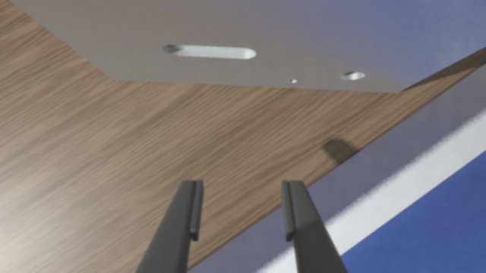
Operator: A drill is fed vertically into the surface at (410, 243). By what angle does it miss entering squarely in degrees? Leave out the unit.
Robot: 90
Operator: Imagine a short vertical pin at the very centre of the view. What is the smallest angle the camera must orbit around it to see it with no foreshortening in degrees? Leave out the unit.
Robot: 83
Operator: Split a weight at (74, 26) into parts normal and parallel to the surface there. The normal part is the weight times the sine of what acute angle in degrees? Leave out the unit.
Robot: 0
